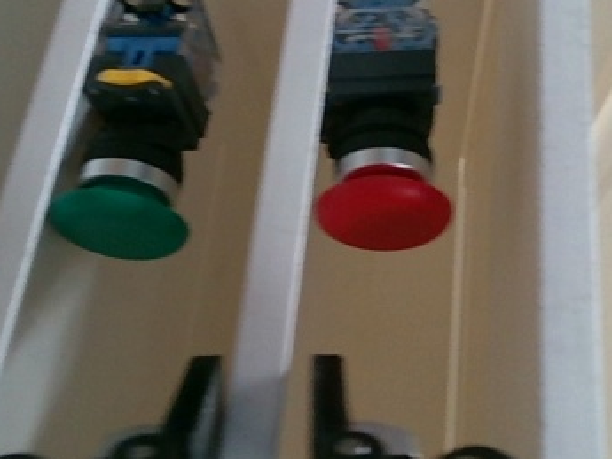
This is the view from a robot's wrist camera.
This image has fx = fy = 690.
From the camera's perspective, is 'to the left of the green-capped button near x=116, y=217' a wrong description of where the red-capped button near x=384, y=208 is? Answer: yes
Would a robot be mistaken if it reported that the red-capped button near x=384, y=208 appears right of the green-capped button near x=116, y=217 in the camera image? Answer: no
